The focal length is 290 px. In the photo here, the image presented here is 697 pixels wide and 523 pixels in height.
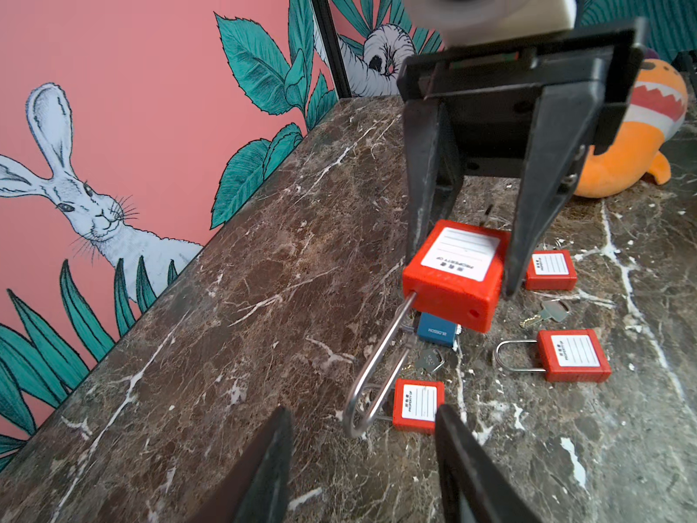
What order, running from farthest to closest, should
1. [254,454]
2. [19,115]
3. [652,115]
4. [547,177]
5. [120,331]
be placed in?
[120,331]
[19,115]
[652,115]
[547,177]
[254,454]

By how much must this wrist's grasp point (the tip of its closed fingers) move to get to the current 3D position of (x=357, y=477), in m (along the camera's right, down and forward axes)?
(0.005, 0.130, 0.169)

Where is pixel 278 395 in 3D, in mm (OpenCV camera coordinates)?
(-77, 139, 333)

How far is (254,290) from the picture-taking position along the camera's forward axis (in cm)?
44.7

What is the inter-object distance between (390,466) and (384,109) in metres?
0.675

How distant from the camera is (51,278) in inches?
16.42

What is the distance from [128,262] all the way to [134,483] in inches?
12.01

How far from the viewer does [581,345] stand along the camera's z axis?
25.4 cm

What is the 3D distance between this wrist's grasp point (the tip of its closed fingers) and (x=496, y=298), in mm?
71

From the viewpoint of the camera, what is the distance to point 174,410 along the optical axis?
0.361 m

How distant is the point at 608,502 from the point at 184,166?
66.9 centimetres

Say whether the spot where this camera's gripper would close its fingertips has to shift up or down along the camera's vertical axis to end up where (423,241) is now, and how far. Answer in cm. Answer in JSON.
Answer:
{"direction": "up", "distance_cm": 5.7}

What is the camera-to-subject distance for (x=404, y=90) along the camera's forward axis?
153 mm

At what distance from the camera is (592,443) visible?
0.752ft

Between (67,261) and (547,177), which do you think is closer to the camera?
(547,177)

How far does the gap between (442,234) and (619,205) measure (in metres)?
0.364

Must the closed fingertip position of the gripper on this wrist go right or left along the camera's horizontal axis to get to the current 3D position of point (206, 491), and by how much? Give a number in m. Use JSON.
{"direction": "left", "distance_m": 0.139}

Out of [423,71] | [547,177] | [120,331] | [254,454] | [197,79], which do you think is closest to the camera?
[254,454]

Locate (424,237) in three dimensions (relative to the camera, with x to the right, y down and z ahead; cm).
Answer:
(3.6, -1.1, 13.8)

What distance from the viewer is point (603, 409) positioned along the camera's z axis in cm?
24.0

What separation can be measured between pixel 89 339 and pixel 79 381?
0.059m

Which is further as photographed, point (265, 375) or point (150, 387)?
point (150, 387)

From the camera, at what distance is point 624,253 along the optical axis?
312mm

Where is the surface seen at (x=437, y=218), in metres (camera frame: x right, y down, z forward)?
(0.049, -0.022, 0.157)

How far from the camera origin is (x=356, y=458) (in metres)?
0.274

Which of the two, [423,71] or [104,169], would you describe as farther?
[104,169]

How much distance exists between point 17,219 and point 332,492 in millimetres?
480
